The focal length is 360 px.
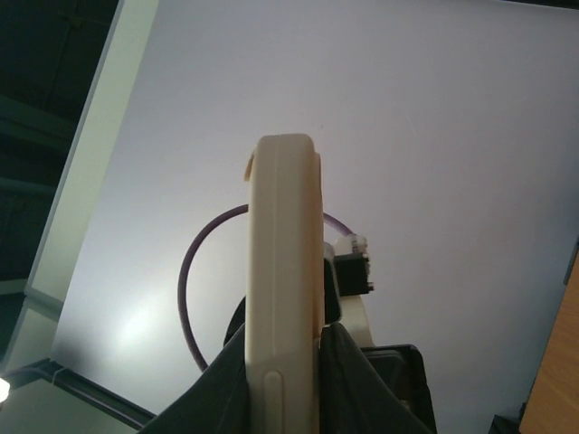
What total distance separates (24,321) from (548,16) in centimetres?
145.7

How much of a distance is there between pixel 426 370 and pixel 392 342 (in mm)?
75

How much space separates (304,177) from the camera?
0.233 ft

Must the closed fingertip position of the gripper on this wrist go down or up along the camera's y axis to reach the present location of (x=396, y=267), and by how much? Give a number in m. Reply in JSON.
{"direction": "down", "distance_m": 0.064}

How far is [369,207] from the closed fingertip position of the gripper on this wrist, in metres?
0.603

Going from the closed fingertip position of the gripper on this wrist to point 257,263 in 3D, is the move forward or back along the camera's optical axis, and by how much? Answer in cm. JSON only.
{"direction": "back", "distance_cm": 2.8}

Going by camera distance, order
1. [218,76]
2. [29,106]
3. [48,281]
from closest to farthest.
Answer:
1. [218,76]
2. [48,281]
3. [29,106]

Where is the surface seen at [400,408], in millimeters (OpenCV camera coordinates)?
(17, 30, 54)

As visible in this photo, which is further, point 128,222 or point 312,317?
point 128,222

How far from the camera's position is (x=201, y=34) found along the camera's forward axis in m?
0.791

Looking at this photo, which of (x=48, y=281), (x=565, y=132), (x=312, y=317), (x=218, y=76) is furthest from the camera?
(x=48, y=281)

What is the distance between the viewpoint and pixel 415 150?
26.11 inches

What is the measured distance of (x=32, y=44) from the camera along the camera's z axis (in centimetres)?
228.9

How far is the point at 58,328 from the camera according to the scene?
83.5 cm

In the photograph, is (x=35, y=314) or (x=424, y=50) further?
(x=35, y=314)

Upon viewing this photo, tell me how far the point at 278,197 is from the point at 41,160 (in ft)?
9.284

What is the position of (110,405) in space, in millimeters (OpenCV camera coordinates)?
(-389, 416, 764)

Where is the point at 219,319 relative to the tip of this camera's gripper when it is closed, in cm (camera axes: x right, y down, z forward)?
(-14.7, 18.5, 64.1)

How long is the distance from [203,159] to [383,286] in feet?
1.492

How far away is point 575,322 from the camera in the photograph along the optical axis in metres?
0.471

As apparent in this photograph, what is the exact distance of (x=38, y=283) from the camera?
1.020 metres

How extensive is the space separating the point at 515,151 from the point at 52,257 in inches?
46.40

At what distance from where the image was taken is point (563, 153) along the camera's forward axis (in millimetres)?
603

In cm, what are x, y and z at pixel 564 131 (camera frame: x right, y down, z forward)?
(47.7, -14.5, 60.5)

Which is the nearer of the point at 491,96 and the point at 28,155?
the point at 491,96

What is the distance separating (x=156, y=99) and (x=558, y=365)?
886 millimetres

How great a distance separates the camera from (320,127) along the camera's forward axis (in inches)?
27.93
